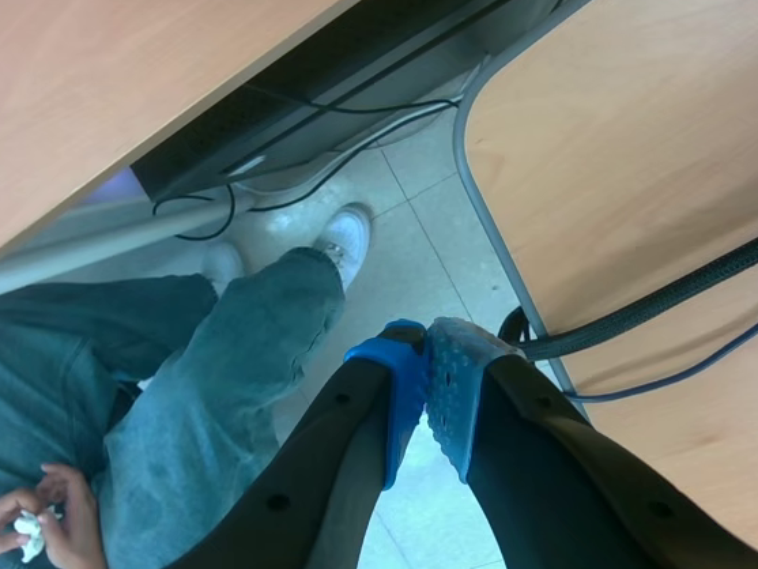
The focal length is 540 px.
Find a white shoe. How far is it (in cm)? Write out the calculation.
Position in the image: (344, 237)
Endpoints: (323, 228), (364, 255)
Span in pixels = sqrt((364 - 323)^2 + (255 - 228)^2) = 49 px
Actual span: about 10.2 cm
Distance from the camera = focal length * actual span / span in pixels = 540 * 10.2 / 49 = 112.4 cm
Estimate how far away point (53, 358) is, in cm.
83.9
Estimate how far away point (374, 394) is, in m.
0.096
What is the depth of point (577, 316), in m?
0.370
